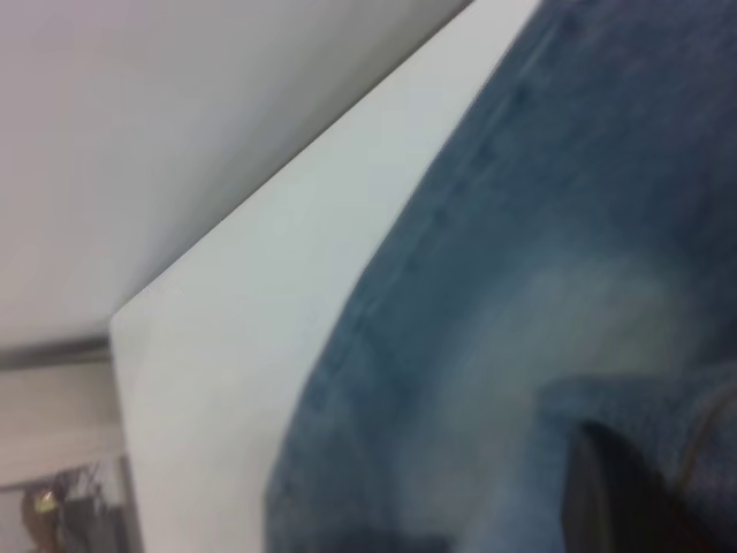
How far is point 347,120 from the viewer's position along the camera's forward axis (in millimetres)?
391

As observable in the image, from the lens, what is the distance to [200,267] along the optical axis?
1.977ft

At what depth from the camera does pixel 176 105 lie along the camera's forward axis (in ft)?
1.30

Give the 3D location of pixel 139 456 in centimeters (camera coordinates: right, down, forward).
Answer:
(-26.9, 21.1, 85.4)

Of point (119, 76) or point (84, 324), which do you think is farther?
point (84, 324)

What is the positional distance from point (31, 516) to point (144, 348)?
197.4cm

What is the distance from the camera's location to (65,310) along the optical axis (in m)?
0.76

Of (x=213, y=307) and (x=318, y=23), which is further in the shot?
(x=213, y=307)

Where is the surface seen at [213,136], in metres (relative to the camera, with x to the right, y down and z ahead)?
(-0.094, -0.092, 0.444)

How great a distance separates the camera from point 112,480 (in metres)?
1.57

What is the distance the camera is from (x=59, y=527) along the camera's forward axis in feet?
7.19

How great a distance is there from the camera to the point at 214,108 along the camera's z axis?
0.41m

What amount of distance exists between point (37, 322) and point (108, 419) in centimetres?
19.9

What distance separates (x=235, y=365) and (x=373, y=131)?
263 mm

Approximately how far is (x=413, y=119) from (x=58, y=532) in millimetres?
2277

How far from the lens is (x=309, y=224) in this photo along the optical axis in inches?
17.22

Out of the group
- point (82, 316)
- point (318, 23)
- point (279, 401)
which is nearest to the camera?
point (318, 23)

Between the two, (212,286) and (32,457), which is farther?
(32,457)

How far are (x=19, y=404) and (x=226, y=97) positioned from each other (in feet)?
2.11

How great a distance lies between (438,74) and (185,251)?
1.225 feet

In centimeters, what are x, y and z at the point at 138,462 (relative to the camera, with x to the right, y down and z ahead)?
(-27.3, 22.0, 86.3)

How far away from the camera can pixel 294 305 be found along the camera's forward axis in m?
0.46

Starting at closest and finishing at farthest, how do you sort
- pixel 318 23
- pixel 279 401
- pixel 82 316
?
pixel 318 23 < pixel 279 401 < pixel 82 316
